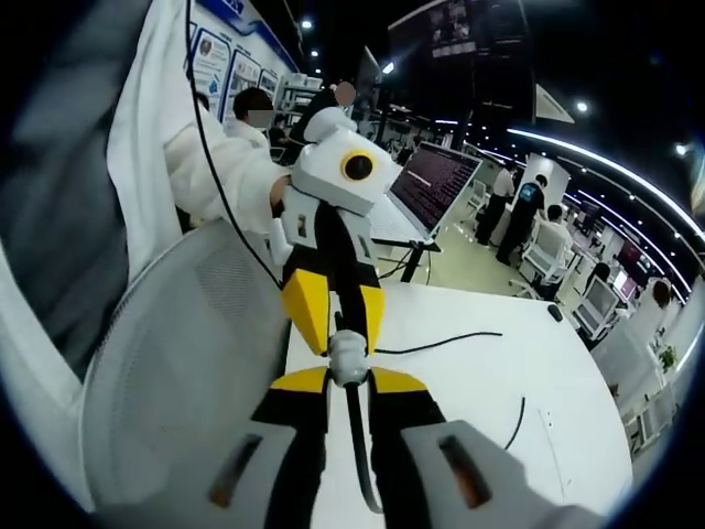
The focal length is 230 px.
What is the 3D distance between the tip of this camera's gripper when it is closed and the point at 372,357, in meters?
0.32

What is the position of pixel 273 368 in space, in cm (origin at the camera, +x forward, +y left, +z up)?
(35.2, 13.3, -17.5)

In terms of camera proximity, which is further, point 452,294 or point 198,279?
point 452,294

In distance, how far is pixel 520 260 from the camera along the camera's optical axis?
2982 millimetres

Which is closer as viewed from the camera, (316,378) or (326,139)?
(316,378)

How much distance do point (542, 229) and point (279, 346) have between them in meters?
2.86

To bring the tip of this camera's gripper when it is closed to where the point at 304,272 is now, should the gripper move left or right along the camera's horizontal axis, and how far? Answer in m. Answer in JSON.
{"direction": "left", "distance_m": 0.033}

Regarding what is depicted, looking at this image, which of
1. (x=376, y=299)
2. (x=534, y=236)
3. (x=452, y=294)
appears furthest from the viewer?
(x=534, y=236)

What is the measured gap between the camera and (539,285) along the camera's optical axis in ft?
7.42

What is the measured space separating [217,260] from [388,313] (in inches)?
15.53

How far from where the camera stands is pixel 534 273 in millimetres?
2415

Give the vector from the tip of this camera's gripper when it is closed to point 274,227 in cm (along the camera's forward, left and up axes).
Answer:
(3.5, 6.0, 8.9)

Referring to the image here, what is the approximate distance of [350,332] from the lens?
129 mm

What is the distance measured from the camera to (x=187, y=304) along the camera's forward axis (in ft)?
0.67

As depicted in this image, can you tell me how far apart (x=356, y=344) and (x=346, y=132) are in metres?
0.15

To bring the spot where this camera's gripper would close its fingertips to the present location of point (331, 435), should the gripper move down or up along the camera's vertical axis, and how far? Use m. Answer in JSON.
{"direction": "down", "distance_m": 0.191}

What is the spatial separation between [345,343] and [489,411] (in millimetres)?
441

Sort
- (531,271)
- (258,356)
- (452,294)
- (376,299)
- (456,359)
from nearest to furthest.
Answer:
(376,299) < (258,356) < (456,359) < (452,294) < (531,271)

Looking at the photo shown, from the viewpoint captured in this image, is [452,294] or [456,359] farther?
[452,294]

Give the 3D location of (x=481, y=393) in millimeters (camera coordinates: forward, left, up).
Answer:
(380, -275, -272)

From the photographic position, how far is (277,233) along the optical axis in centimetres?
15.8

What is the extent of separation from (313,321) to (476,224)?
4.60m

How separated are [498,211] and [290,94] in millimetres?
4247

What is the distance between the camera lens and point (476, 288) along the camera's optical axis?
7.239 feet

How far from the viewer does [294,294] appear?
0.446ft

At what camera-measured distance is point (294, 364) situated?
36.9 centimetres

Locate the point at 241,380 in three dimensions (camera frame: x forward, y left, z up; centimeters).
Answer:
(26.5, 15.1, -15.8)
